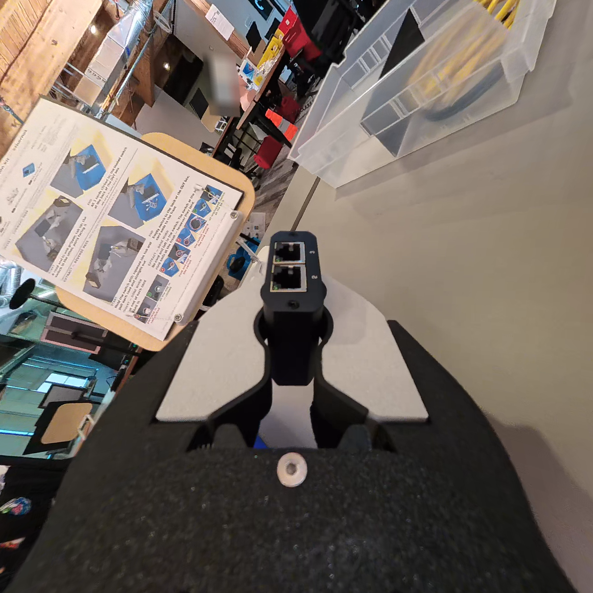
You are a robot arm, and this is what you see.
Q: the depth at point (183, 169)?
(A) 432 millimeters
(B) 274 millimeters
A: A
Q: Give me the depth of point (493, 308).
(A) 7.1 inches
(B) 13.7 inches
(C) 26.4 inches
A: A
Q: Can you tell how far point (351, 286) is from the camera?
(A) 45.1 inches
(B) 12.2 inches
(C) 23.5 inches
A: B
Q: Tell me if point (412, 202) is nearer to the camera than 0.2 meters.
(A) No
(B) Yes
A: A
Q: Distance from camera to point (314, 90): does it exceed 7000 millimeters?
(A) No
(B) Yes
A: A
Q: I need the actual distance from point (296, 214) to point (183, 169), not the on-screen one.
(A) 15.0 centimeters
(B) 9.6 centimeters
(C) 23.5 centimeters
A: C
